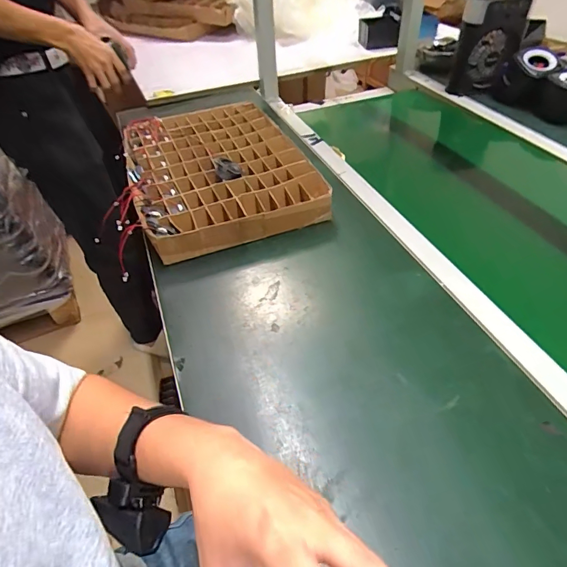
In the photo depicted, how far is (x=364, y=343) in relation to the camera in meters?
0.525

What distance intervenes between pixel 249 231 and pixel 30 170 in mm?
754

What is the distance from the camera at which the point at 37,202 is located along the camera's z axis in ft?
4.627

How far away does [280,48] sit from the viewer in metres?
1.428

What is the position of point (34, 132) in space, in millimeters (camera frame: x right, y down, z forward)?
(-604, -366, 982)

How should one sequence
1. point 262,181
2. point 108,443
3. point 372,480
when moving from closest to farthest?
point 108,443 < point 372,480 < point 262,181

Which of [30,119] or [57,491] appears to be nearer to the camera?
[57,491]

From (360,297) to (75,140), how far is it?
2.696 ft

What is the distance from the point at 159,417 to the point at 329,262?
0.383m

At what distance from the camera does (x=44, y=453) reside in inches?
10.71

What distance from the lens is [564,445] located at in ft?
1.384

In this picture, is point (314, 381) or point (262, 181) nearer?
point (314, 381)

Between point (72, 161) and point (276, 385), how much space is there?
86.5cm

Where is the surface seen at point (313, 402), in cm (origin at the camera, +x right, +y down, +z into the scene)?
(3.5, 13.9, 47.5)

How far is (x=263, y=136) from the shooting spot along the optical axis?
2.781ft

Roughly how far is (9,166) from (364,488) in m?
1.332

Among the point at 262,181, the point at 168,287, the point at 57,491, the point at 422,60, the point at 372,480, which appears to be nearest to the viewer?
the point at 57,491

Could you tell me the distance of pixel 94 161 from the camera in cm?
101.6

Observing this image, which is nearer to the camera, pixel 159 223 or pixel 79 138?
pixel 159 223

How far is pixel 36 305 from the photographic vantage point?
149.0cm

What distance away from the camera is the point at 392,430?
44.5 cm

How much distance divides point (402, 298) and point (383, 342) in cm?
9.1

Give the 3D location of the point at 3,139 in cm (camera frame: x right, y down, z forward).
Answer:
(-69.5, -35.8, 100.7)
